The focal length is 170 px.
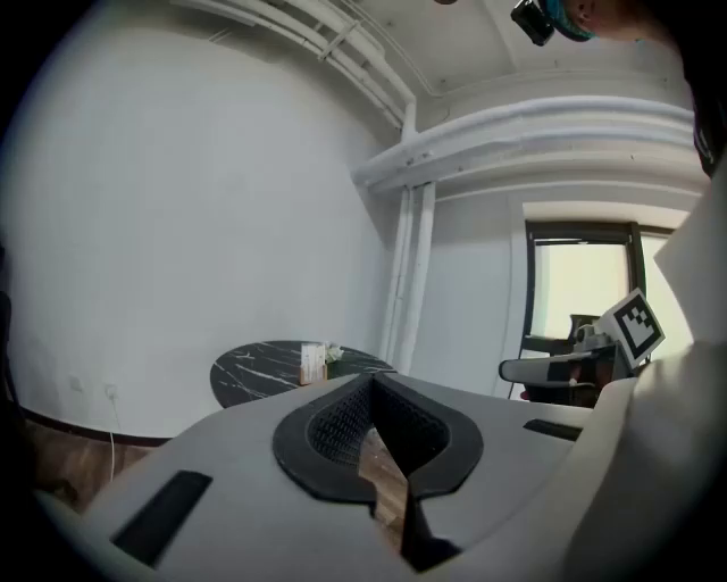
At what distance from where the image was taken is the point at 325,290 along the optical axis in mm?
1167

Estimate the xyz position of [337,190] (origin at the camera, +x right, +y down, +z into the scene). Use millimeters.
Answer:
(-209, -747, 1171)

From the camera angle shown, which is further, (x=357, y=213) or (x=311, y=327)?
(x=357, y=213)

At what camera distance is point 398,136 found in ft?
5.447

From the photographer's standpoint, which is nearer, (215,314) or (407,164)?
(215,314)

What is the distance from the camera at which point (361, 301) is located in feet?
4.632

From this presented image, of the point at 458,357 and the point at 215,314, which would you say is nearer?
the point at 215,314

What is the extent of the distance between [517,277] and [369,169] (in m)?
1.236

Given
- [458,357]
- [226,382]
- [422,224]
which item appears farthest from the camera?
[422,224]

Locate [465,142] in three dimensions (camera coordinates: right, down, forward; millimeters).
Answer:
(576, -858, 731)

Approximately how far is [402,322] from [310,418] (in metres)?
1.116

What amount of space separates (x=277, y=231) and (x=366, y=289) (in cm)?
81.3

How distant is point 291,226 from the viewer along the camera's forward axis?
967 mm

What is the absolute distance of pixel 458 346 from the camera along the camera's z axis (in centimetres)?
101.0

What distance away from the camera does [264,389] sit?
443mm

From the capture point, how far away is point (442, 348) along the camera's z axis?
107.2 centimetres

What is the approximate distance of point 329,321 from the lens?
47.40 inches

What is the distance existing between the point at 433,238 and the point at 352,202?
2.263 ft

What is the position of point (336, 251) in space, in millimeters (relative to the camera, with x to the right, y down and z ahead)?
(-211, -278, 1214)

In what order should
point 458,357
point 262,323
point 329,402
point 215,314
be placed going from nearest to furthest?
point 329,402
point 215,314
point 262,323
point 458,357

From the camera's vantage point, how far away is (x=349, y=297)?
1.320 m

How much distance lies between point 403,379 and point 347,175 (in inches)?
58.47

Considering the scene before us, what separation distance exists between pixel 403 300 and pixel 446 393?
1.089m
